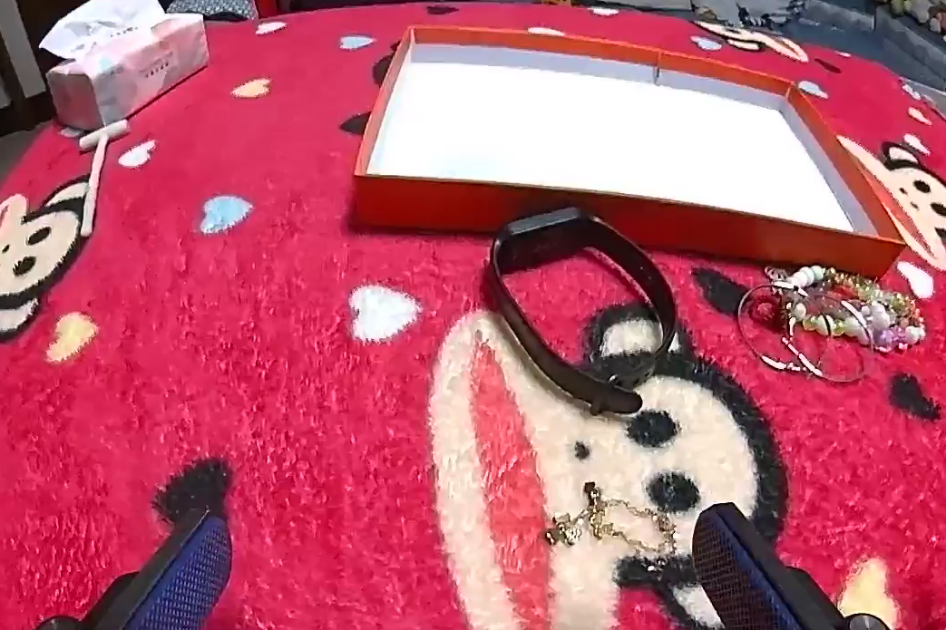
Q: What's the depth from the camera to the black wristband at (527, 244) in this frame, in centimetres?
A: 24.2 centimetres
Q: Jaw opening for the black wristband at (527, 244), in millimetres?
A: 86 millimetres
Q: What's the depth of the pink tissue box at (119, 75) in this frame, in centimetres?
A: 33.0 centimetres
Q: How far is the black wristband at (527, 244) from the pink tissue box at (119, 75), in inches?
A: 13.6 inches
